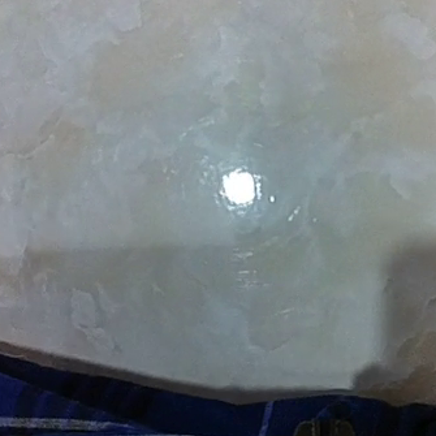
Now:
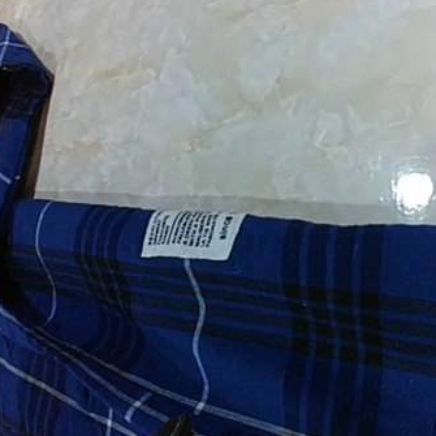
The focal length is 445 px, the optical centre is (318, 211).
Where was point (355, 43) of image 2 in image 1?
[94, 207]
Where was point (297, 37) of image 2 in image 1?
[37, 198]
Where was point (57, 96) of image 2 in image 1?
out of view
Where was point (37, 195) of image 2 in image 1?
out of view
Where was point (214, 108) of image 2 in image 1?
out of view
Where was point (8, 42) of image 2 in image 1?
out of view
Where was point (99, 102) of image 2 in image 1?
out of view
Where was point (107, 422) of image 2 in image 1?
out of view
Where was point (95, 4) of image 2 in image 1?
out of view
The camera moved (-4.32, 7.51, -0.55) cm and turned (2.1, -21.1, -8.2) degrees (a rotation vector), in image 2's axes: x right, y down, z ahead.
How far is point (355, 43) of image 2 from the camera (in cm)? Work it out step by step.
Same point in image 1: (94, 207)
Lens distortion: too large to triangulate
Depth by eye ≈ 19.8 cm
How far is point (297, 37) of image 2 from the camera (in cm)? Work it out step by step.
Same point in image 1: (37, 198)
Lens distortion: too large to triangulate
Depth by eye ≈ 21.0 cm
